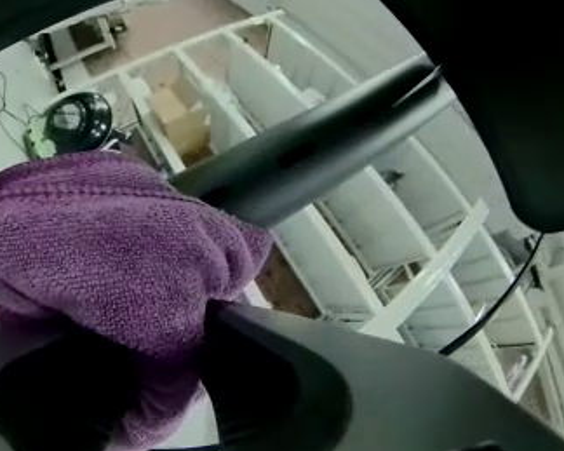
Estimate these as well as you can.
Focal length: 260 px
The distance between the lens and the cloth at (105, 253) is 0.06 m.
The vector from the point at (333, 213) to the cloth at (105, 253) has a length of 1.95 m.
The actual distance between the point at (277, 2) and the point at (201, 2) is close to 1.02 m.
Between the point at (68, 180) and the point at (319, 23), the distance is 3.44 m.
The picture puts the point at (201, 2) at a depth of 2.60 m.
